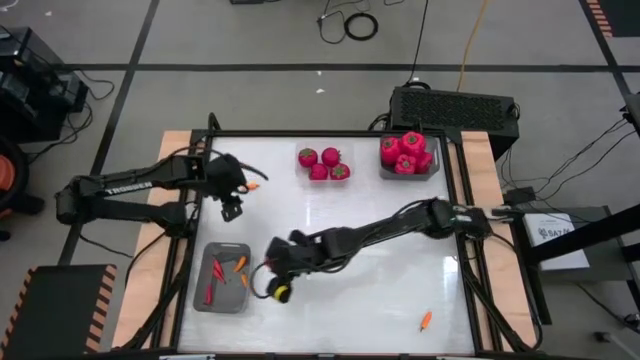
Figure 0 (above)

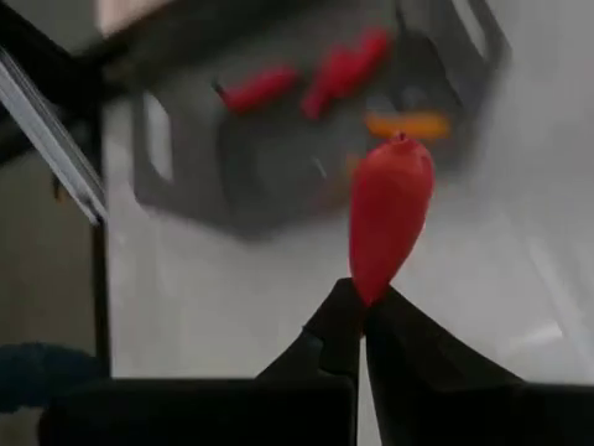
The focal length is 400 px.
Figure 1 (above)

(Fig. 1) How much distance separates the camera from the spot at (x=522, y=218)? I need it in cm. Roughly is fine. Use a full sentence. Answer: The spot at (x=522, y=218) sits 22cm from the camera.
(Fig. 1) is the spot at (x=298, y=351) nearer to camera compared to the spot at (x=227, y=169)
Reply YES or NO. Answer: YES.
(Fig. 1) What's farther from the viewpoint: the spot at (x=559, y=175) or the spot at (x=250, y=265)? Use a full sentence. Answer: Of the spot at (x=559, y=175) and the spot at (x=250, y=265), the camera is farther from the spot at (x=250, y=265).
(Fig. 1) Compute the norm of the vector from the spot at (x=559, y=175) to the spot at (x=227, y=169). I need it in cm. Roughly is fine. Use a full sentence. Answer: The spot at (x=227, y=169) lies at a distance from the spot at (x=559, y=175) of about 22cm.
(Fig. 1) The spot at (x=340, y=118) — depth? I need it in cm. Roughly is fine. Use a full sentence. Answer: From the look of it, the spot at (x=340, y=118) is 28cm from the camera.
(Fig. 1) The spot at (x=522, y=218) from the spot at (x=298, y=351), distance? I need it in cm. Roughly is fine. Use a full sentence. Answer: A straight line from the spot at (x=522, y=218) to the spot at (x=298, y=351) would be 20cm long.
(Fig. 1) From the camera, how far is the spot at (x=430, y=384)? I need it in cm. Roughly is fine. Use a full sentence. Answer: From the look of it, the spot at (x=430, y=384) is 6cm from the camera.
